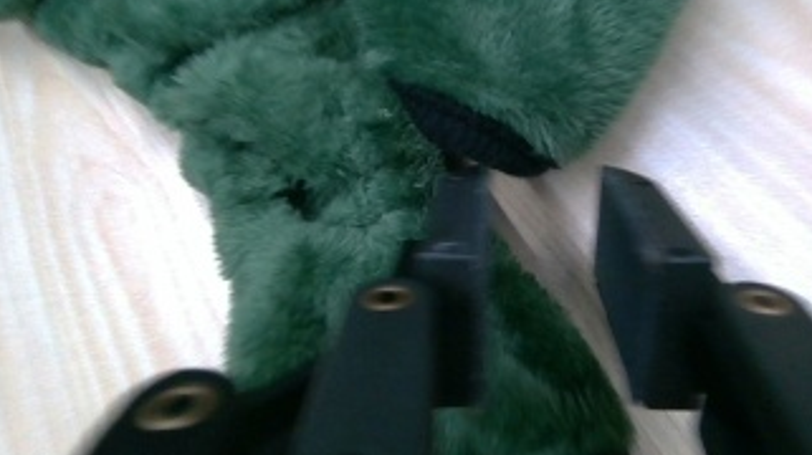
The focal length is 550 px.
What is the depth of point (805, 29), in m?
0.133
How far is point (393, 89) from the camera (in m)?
0.102
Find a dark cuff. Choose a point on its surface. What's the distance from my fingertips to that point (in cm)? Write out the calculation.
Where the fingertips would meet: pixel (530, 201), depth ≈ 11.2 cm
Dark cuff: pixel (471, 137), depth ≈ 9.8 cm
Ahead = object depth - fingertip depth = 9.8 - 11.2 = -1.4 cm
Right of the fingertips ≈ -1.2 cm
Down from the fingertips ≈ -1.2 cm
Straight-line distance = √(ahead² + right² + down²) = √((-1.4)² + (-1.2)² + (-1.2)²) = 2.2 cm
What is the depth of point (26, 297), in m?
0.136
